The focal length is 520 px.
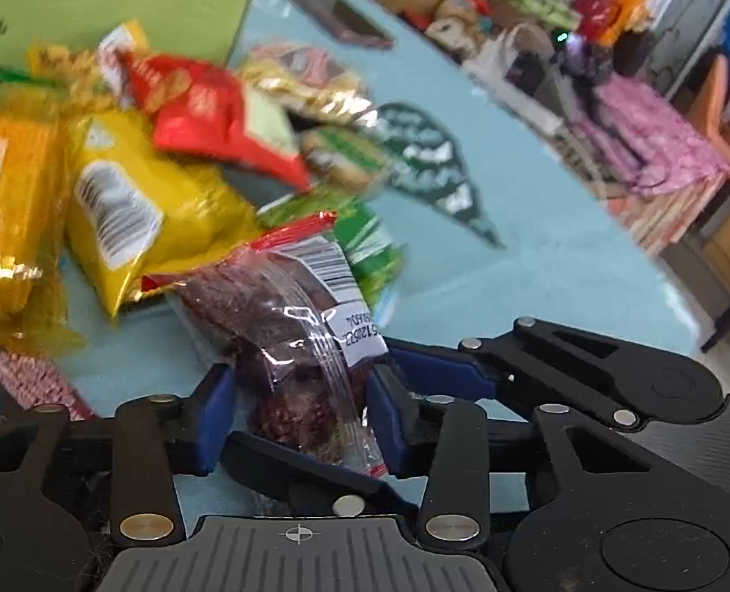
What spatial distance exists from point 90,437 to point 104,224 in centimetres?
11.1

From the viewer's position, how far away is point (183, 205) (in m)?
0.188

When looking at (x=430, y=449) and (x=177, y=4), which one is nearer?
(x=430, y=449)

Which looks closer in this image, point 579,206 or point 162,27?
point 162,27

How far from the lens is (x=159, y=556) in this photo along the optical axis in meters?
0.055

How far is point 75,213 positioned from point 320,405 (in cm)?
11.8

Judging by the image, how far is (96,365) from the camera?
0.158m

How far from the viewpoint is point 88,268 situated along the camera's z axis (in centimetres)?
17.0

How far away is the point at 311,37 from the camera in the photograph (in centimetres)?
44.0

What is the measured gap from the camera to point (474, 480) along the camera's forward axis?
7.5cm

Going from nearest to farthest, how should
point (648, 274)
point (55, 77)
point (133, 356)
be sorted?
point (133, 356) → point (55, 77) → point (648, 274)

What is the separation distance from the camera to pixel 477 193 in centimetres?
36.2

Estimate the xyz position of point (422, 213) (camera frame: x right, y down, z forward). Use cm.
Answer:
(3.5, -5.0, 31.5)

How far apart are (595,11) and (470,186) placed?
4.814ft

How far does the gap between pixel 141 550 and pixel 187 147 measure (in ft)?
0.574

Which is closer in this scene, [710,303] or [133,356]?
[133,356]

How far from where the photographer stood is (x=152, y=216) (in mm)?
173

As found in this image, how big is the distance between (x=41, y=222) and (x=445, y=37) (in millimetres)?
861

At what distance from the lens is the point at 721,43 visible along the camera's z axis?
221.9 centimetres

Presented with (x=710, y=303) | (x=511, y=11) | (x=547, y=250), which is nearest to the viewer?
(x=547, y=250)

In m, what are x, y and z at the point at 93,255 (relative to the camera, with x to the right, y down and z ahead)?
(-0.096, -0.013, 0.167)

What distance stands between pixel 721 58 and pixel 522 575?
3.234m

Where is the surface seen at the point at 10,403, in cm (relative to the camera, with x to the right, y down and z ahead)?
(-9.8, 3.3, 11.9)
